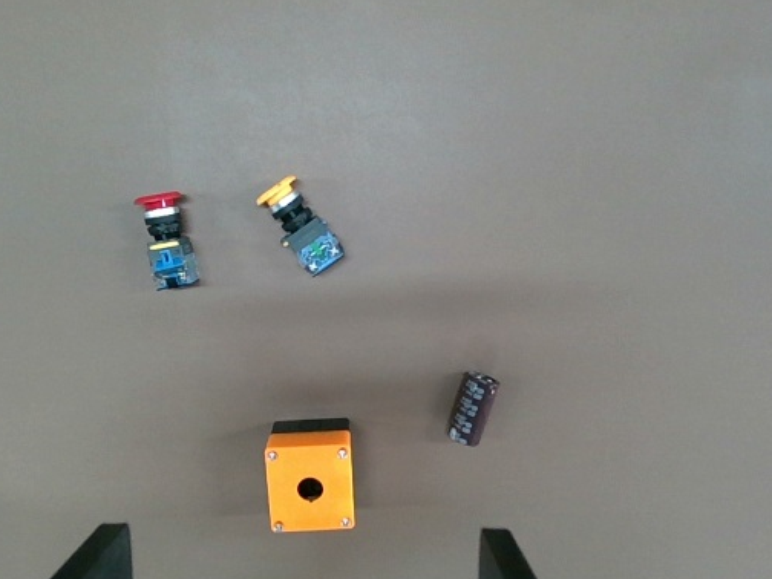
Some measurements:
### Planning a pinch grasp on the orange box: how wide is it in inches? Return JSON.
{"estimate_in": 2.8}

